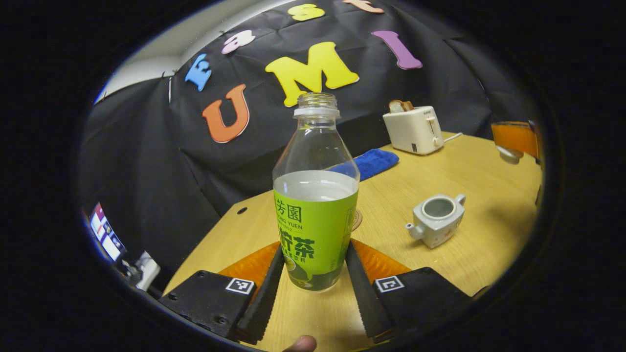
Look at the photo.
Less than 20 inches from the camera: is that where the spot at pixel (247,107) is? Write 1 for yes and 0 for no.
0

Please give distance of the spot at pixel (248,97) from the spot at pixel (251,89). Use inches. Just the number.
1.8

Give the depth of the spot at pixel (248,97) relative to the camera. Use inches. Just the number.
22.9

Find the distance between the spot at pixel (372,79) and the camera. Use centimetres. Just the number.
48.1

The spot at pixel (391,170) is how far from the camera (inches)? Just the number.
16.3

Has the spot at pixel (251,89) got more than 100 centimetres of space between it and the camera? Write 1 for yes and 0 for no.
0

